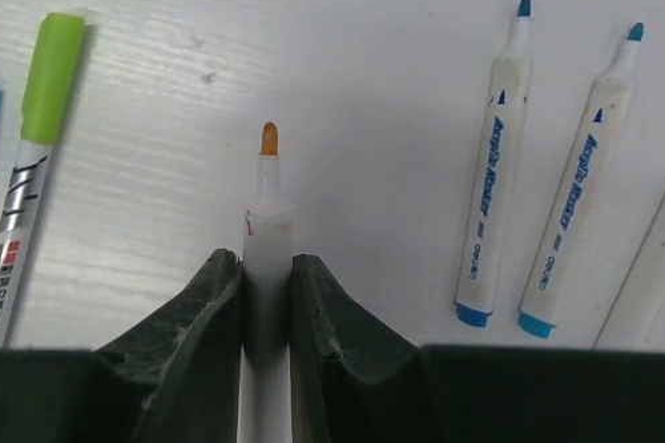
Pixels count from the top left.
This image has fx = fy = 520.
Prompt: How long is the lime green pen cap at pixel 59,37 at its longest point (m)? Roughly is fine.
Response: ~0.04 m.

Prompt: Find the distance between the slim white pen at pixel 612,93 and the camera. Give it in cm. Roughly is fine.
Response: ~18 cm.

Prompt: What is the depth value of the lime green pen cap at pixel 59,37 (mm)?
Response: ~161 mm.

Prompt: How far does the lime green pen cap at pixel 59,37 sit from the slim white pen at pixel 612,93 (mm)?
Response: ~183 mm.

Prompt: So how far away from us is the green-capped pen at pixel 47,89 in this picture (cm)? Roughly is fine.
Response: ~16 cm.

